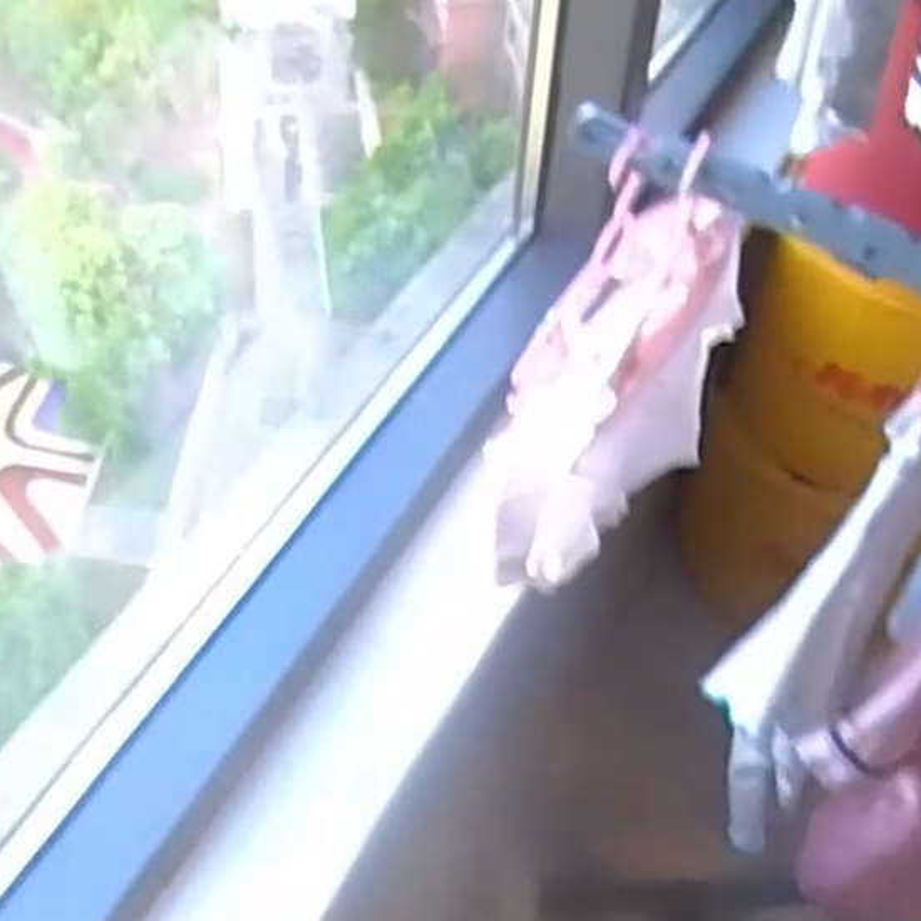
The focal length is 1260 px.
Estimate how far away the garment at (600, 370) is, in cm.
91.6
